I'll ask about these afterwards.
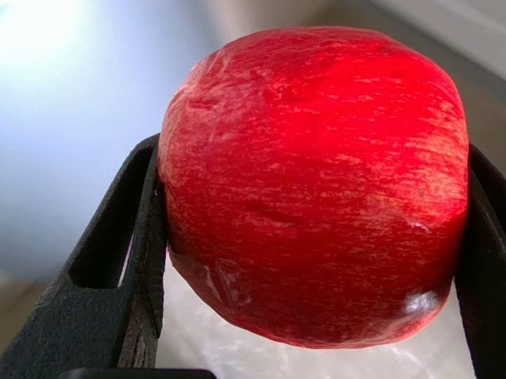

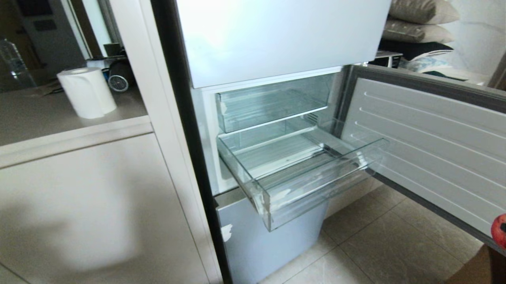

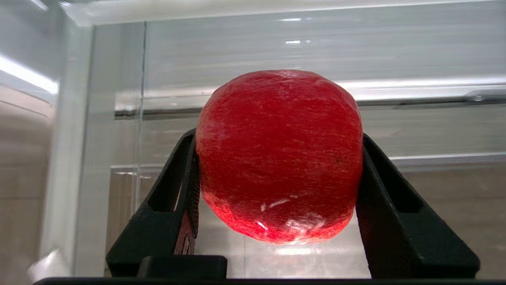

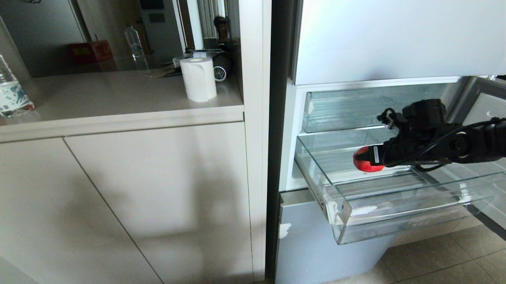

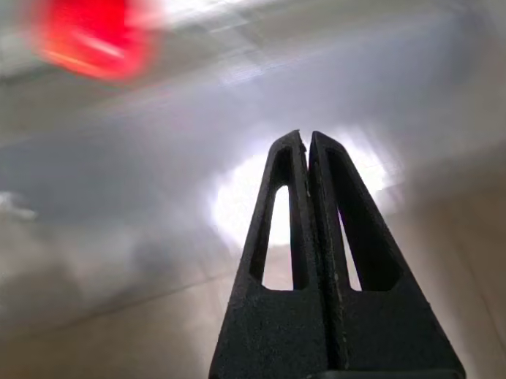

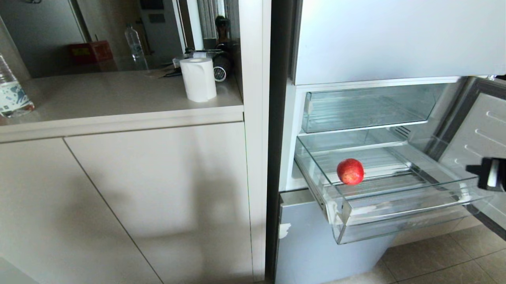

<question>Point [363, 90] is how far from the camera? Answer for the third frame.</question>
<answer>0.275 m.</answer>
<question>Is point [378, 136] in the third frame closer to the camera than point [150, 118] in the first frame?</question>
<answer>Yes.</answer>
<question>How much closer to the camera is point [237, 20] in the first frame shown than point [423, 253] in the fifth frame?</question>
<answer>0.157 m.</answer>
